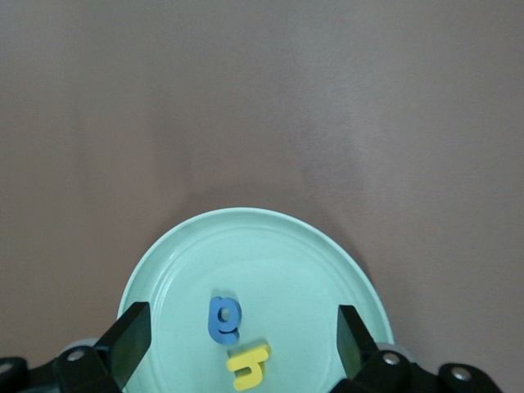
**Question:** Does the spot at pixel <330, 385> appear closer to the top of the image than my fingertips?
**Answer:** No.

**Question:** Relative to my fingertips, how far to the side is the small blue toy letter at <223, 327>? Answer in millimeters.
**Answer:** Roughly 21 millimeters left for the small blue toy letter at <223, 327>.

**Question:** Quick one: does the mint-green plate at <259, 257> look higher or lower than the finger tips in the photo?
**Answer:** In the photo, the mint-green plate at <259, 257> appears higher than the finger tips.

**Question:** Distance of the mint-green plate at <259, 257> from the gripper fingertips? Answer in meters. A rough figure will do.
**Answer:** 0.08 meters from the fingertips.

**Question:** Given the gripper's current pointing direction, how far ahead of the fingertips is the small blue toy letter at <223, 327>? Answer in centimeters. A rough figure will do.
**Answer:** That'd be 7 centimeters.

